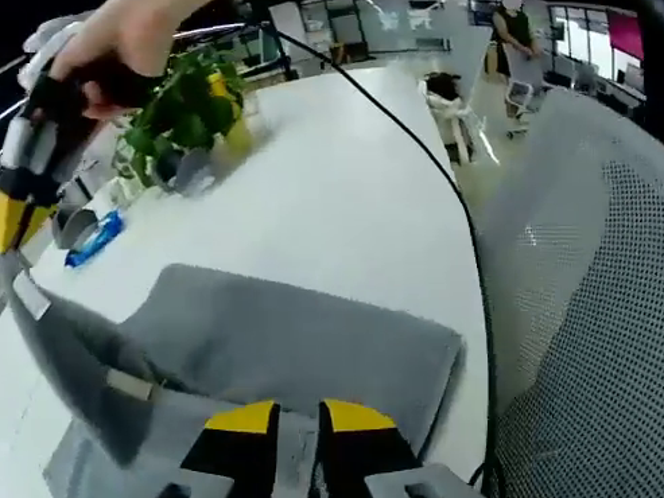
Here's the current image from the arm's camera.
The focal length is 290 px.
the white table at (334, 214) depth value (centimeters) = 36.7
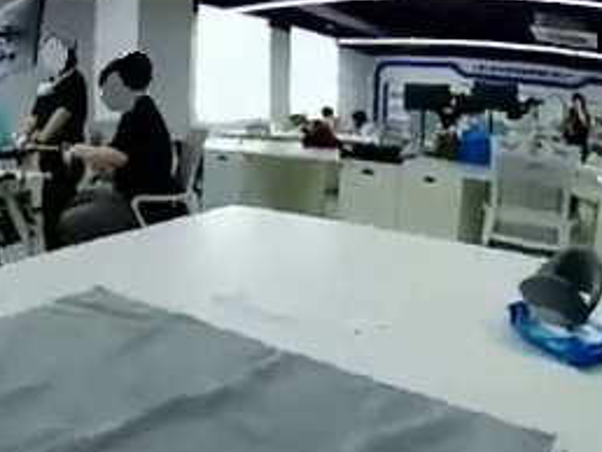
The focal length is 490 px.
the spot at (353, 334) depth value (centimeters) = 62.8
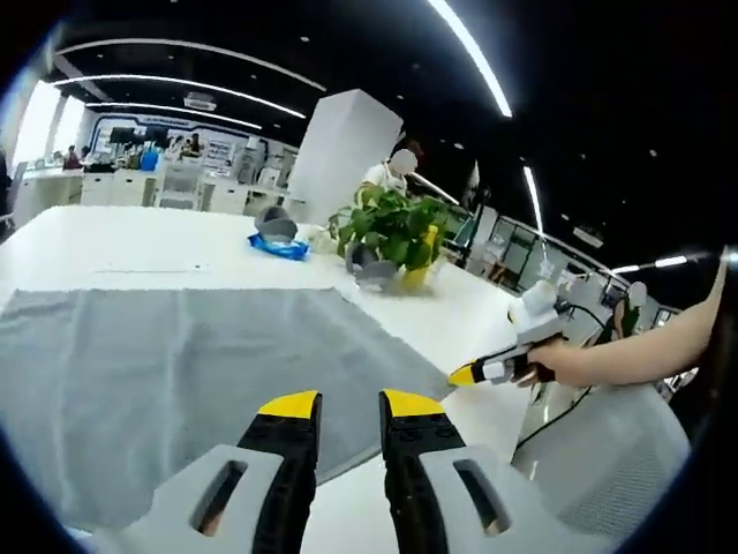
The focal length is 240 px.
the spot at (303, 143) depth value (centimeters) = 353.0
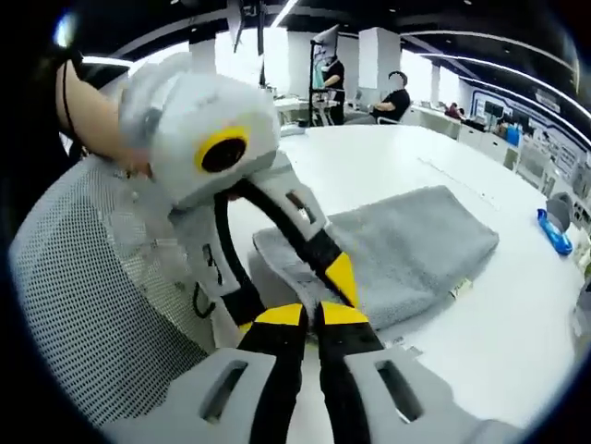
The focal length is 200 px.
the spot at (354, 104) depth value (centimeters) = 329.5
